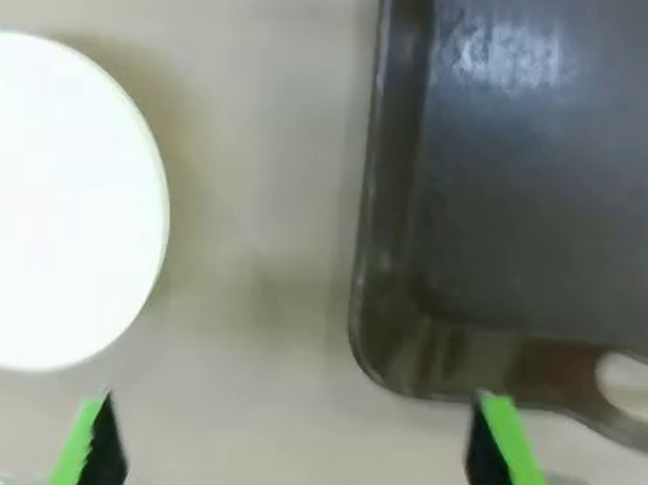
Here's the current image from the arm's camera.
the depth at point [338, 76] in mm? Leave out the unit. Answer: 214
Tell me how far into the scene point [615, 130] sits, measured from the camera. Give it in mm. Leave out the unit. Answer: 210
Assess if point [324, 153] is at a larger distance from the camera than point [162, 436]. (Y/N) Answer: N
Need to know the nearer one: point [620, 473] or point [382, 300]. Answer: point [382, 300]
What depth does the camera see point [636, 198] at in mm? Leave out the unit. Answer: 217
